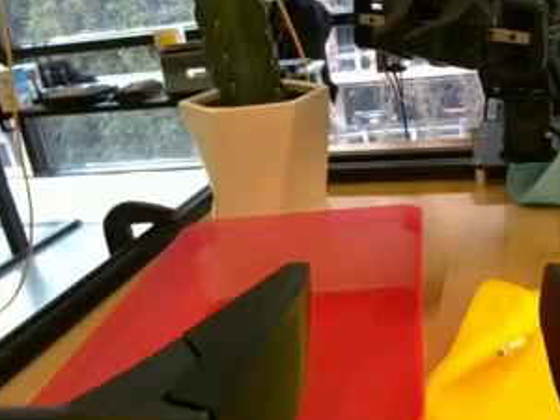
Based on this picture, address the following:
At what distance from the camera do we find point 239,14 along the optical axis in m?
0.553

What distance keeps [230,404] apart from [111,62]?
362.2cm

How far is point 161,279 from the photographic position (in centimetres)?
44.4

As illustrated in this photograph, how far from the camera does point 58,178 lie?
3.861m

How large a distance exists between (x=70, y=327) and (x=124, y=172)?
3.233 m

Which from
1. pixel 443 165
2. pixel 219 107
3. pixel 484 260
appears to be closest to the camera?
pixel 484 260

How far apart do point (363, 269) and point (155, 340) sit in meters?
0.162

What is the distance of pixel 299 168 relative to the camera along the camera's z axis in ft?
1.897

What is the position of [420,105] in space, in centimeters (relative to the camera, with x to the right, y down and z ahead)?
(60.4, -44.8, 252.2)

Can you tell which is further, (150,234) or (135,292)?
(150,234)

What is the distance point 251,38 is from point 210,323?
51.3cm

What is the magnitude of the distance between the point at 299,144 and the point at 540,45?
23.1 centimetres

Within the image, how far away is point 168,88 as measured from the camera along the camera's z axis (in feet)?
6.876

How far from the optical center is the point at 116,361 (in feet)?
1.250

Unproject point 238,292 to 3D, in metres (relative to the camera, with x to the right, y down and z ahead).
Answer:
(-0.032, 0.067, 0.507)

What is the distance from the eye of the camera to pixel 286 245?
19.13 inches

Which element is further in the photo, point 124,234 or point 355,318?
point 124,234

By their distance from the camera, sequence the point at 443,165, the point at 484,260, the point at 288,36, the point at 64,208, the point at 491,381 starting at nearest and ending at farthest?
1. the point at 491,381
2. the point at 484,260
3. the point at 443,165
4. the point at 288,36
5. the point at 64,208

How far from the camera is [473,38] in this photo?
19.26 inches

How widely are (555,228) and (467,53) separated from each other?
0.594 ft

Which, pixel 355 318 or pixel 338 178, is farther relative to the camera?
pixel 338 178

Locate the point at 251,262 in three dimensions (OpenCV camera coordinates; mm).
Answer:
(-21, 42, 496)

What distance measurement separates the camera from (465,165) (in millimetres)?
684
